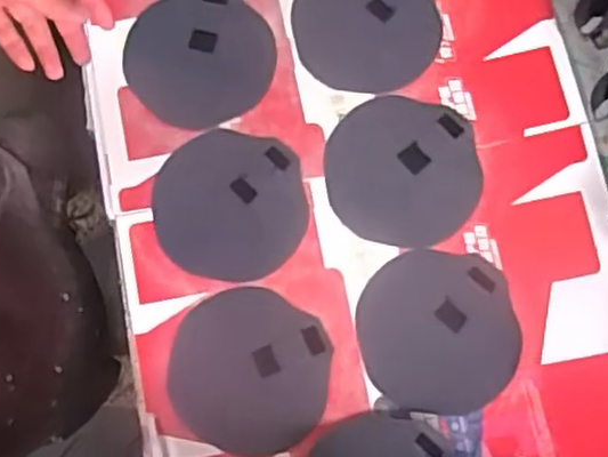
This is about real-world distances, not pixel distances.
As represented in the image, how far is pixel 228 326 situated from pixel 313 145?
7.53 inches

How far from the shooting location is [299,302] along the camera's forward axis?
2.385 feet

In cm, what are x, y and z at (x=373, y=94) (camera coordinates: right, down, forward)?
(6.9, -13.2, 76.6)

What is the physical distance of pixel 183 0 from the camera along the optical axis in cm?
79.5

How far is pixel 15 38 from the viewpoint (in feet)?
2.025

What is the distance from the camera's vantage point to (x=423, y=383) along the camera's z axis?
71.5 centimetres

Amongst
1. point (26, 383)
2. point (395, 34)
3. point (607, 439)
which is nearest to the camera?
point (26, 383)

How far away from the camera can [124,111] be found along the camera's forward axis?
30.13 inches

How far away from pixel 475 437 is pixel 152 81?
1.513 ft

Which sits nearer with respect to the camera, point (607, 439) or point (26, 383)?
point (26, 383)

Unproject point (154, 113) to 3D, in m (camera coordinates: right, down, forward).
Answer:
(-0.149, -0.114, 0.768)

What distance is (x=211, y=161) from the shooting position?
75.0 centimetres

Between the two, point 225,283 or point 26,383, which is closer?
point 26,383

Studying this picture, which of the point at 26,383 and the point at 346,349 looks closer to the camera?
the point at 26,383

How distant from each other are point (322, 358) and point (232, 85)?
284mm

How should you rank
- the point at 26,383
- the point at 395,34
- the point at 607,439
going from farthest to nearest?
the point at 395,34 → the point at 607,439 → the point at 26,383

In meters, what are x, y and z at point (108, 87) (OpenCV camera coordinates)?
(-0.196, -0.142, 0.773)

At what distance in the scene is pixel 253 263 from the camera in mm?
733

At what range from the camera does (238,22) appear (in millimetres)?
790

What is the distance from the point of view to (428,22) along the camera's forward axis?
0.783 meters

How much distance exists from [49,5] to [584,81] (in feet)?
1.698

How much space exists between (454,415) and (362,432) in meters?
0.087

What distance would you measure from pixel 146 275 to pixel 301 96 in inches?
9.17
